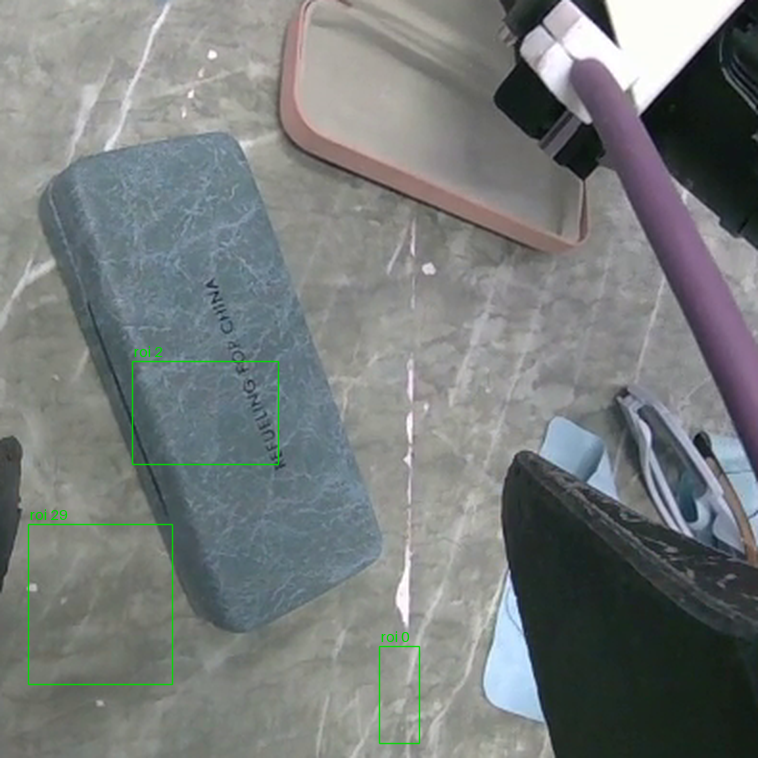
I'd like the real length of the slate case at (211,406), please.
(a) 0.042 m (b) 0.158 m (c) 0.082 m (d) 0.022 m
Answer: b
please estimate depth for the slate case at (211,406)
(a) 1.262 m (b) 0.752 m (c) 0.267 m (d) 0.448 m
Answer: c
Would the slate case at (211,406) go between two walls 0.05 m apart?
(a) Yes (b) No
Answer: b
